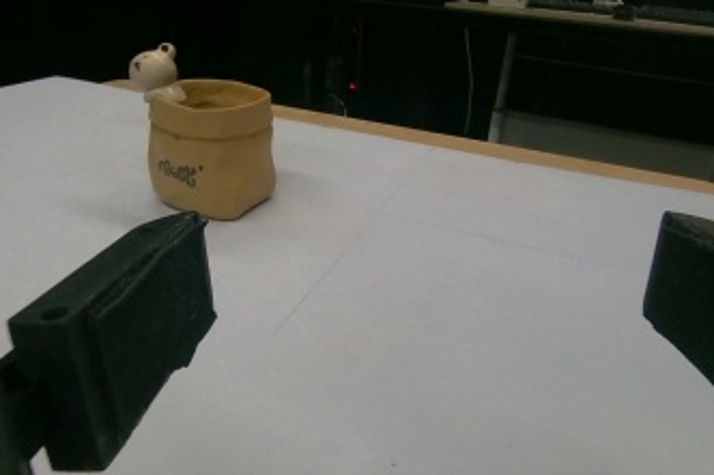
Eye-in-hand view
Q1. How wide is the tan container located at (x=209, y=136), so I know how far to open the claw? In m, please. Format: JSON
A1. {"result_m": 0.077}

